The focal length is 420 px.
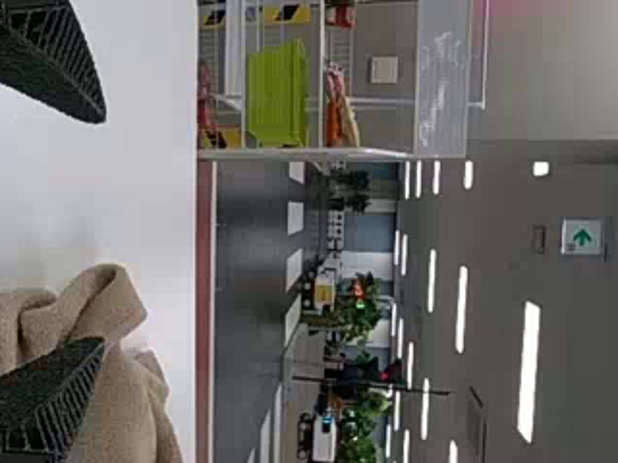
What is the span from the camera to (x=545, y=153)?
2.359m

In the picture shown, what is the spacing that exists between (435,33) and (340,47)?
63.0 centimetres

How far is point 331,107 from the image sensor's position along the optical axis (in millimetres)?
1438

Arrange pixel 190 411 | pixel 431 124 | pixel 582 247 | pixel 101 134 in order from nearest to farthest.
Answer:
pixel 101 134 < pixel 190 411 < pixel 431 124 < pixel 582 247

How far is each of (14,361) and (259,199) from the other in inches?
175.10

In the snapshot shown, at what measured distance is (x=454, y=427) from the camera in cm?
640.5

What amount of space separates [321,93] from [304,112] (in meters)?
0.183

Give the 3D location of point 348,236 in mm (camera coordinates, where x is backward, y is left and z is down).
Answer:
(-10830, -980, 122)

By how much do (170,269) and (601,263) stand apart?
129.30 inches

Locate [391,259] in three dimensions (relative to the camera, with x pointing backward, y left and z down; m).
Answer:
(-10.828, -2.047, 0.709)

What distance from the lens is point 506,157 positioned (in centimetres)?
252.8

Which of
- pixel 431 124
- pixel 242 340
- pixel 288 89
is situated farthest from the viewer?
pixel 242 340

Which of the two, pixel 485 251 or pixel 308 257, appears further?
pixel 308 257

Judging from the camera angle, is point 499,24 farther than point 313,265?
No

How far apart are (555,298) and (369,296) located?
6129 mm

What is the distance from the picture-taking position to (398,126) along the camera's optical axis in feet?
6.883

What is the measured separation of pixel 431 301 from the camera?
853.3cm

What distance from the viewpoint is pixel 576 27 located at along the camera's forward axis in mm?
1958

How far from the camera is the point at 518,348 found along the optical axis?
434.1cm

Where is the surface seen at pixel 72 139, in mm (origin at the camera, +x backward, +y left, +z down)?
(-339, 202, -79)

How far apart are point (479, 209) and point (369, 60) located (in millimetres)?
4200

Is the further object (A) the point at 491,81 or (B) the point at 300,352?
(B) the point at 300,352

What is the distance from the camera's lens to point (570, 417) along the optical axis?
333.8 cm
